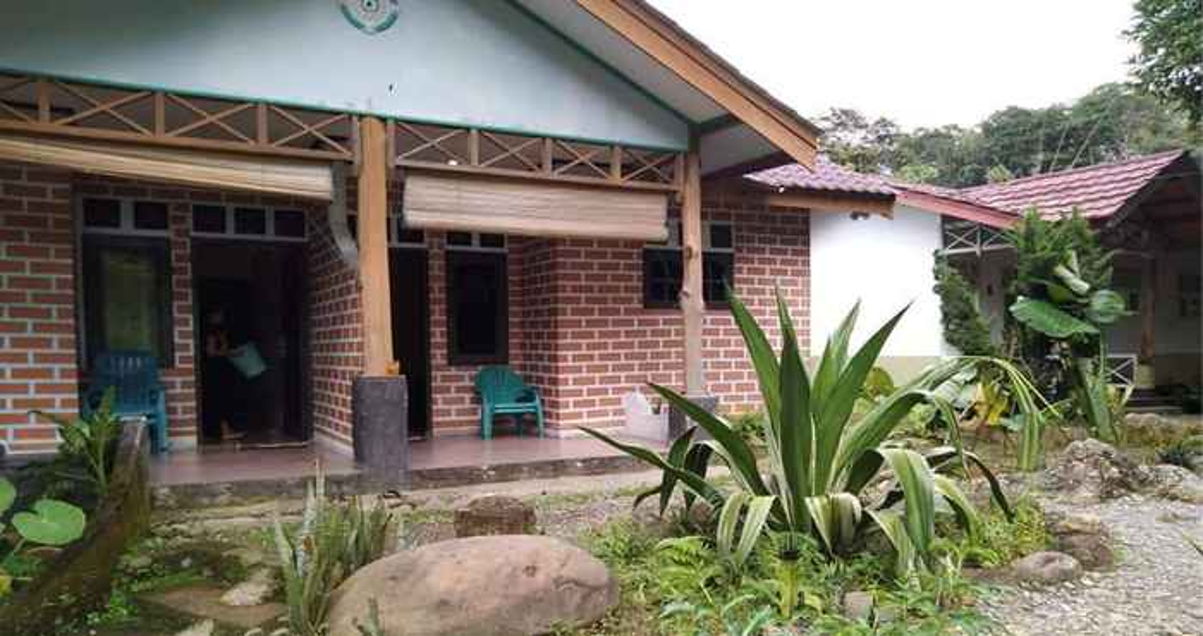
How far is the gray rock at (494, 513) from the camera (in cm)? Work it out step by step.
Edge pixels: (453, 517), (535, 512)
Real span: about 40.6 cm
Span in the image = sqrt((535 - 453)^2 + (517 - 512)^2) = 82 px
Focal length: about 850 px
Depth = focal length * real span / span in the image = 850 * 40.6 / 82 = 420.9 cm
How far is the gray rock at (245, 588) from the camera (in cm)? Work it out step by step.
Edge pixels: (227, 605), (277, 570)
Real span: about 27.2 cm
Span in the image = sqrt((277 - 227)^2 + (605 - 570)^2) = 61 px
Depth = focal length * real span / span in the image = 850 * 27.2 / 61 = 379.0 cm
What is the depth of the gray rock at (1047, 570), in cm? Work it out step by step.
Edge pixels: (1012, 570), (1081, 565)
Real span: about 30.8 cm
Span in the image = sqrt((1081 - 1012)^2 + (570 - 565)^2) = 69 px
Depth = focal length * real span / span in the image = 850 * 30.8 / 69 = 379.4 cm
